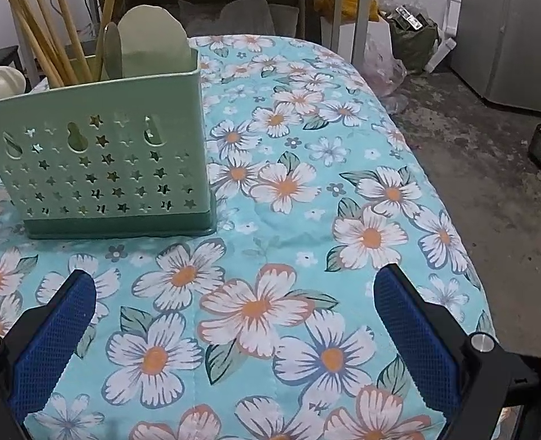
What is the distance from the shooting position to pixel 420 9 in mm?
1651

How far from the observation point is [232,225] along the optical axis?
296 mm

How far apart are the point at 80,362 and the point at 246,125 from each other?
31.3 centimetres

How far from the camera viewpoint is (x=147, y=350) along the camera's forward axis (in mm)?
212

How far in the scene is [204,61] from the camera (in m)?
0.536

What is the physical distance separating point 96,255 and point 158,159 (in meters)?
0.103

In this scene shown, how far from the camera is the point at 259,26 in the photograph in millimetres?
1290

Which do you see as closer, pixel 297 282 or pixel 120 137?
pixel 120 137

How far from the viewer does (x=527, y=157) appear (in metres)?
1.294

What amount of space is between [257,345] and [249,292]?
1.69 inches

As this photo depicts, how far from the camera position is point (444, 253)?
27.9 centimetres

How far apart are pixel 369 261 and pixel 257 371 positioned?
4.86 inches

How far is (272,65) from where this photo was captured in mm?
530

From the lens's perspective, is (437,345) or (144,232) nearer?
(437,345)

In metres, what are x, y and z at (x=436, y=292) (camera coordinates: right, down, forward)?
(0.133, 0.061, 0.251)

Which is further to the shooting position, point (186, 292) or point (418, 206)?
point (418, 206)

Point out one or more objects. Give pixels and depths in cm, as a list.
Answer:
- flowered blue tablecloth [293, 255]: 27.6 cm
- mint-green perforated utensil holder [102, 153]: 22.4 cm
- green spatula [152, 41]: 21.2 cm

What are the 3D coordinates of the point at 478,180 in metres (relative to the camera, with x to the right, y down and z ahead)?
(0.816, -0.126, 1.167)
